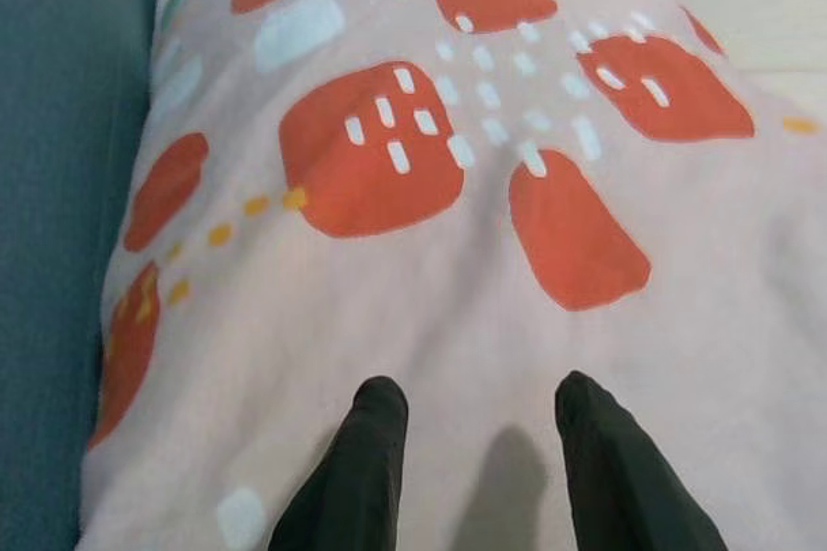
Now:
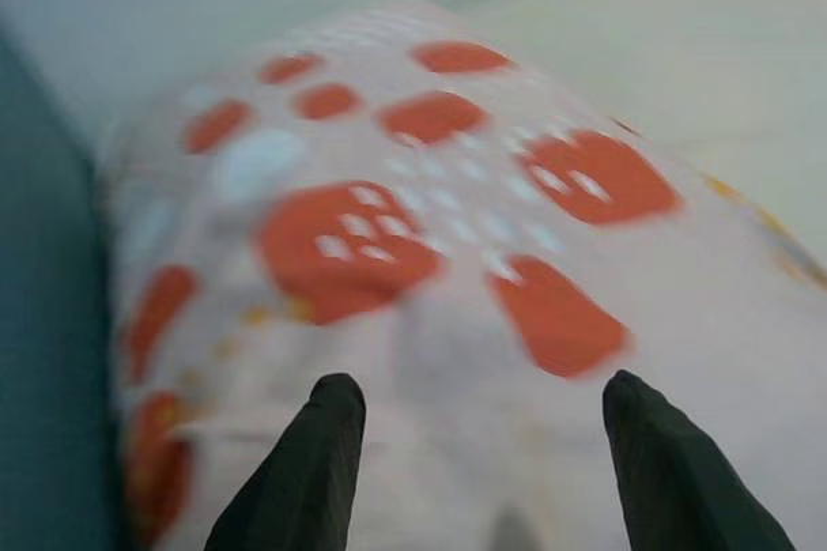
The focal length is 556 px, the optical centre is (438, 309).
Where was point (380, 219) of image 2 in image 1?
[409, 109]
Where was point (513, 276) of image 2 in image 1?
moved
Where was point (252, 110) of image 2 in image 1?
out of view
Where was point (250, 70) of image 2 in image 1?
out of view
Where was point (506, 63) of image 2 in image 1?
out of view
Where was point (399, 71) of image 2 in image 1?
out of view
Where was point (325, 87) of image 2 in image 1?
out of view
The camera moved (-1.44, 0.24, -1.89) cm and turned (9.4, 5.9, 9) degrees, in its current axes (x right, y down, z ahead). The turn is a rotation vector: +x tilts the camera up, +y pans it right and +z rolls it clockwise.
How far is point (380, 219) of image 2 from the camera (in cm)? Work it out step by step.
Match in image 1: (409, 109)
Lens distortion: small
With the camera's turn undone = (409, 109) rotated by (-9.4, -5.9, -9) degrees = (331, 216)
Shift in x = 331 - 380 = -49 px
Pixels from centre = 331 - 438 = -107 px
Depth = (focal length × move right - pixels from centre × move ahead) / shift = (556 × (-1.44) - (-107) × (-1.89)) / (-49) = (-800.64 - 202.23) / (-49) = -1002.87 / (-49) = 20.5 cm
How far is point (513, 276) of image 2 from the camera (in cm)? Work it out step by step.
Match in image 1: it moved, so can't triangulate
Depth ≈ 19.0 cm
